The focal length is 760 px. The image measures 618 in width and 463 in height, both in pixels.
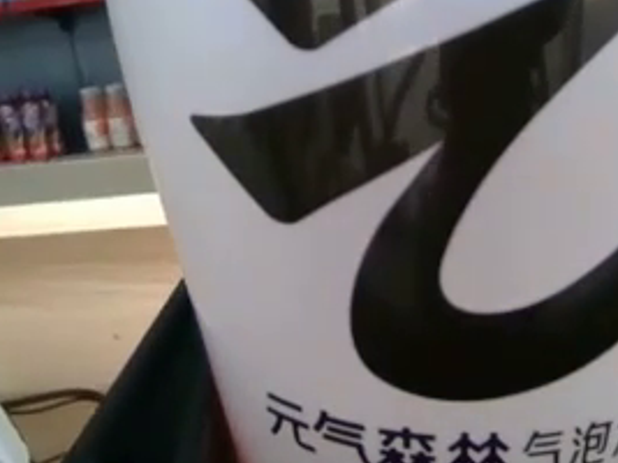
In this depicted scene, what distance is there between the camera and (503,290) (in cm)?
6.3

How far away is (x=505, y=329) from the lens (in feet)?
0.21

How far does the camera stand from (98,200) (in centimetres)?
45.0

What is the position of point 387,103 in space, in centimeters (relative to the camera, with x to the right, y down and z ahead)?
(0.6, -0.9, 5.7)

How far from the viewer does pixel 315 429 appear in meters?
0.08

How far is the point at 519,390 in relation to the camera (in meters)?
0.07

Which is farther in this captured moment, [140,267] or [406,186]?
[140,267]

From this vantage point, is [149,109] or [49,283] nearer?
[149,109]

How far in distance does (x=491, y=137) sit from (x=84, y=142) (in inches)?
89.26

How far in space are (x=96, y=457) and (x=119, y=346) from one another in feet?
1.72

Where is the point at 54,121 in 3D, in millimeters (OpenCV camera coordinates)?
(-667, -287, 2124)

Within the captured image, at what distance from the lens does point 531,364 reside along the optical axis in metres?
0.07

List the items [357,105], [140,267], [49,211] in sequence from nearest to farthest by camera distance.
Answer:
[357,105], [49,211], [140,267]

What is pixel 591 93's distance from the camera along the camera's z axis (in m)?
0.05

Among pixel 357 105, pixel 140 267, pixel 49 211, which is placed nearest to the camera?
pixel 357 105

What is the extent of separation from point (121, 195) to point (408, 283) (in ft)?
1.31

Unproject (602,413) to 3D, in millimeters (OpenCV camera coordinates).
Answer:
(28, 17, 70)

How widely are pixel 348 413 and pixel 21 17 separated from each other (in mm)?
2327

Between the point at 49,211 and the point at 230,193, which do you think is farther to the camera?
the point at 49,211

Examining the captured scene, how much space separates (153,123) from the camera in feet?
0.23

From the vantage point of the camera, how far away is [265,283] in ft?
0.23

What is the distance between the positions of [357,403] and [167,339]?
0.03 m
